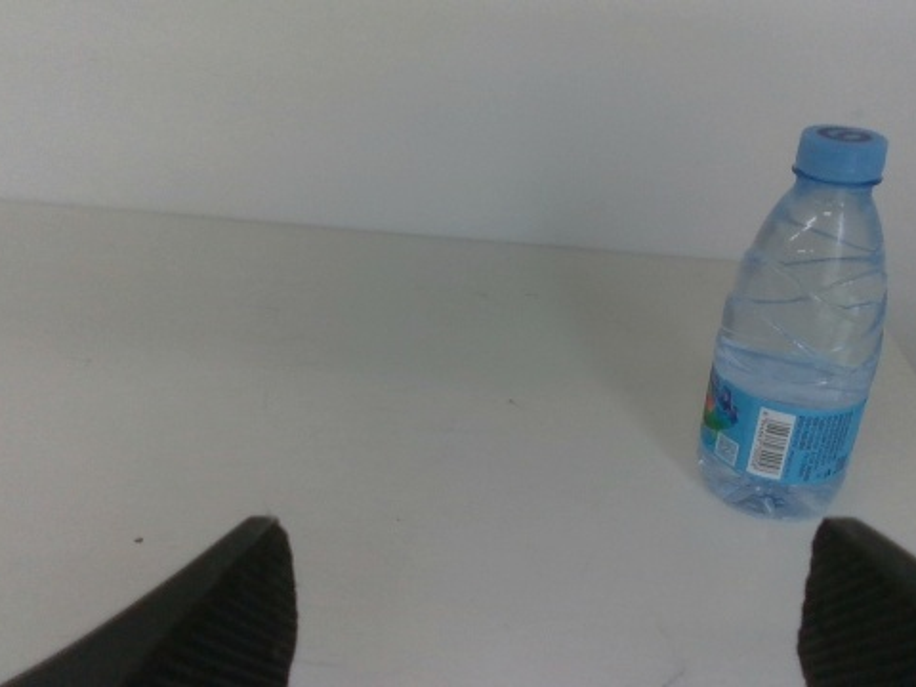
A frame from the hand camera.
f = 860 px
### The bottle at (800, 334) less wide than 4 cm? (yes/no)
no

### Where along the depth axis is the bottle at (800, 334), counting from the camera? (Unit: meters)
roughly 0.348 m

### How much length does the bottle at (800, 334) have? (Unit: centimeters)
roughly 16.7 cm

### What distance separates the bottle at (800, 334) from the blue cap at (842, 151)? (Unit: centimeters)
roughly 7.4 cm

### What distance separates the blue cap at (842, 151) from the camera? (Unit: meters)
roughly 0.317 m

